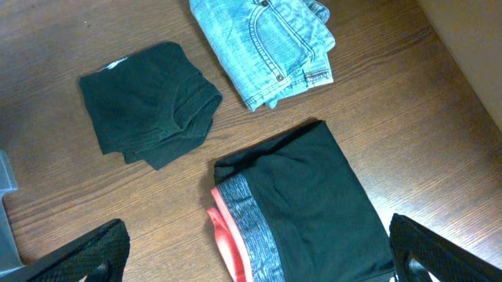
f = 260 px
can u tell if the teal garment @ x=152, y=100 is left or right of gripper Left
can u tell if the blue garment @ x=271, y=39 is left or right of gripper Right
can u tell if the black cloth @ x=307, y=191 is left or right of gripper Right
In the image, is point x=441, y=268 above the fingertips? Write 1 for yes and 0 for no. 0
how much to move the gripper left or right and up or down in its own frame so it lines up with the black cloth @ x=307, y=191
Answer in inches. Right 3.0 in, then down 5.1 in
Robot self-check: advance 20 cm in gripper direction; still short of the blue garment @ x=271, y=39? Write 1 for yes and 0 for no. 1
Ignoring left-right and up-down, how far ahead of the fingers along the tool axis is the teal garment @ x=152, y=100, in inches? ~10.1 in
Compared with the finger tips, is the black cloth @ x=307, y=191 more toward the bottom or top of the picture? Top
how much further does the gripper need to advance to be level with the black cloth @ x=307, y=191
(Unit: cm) ~20.7 cm
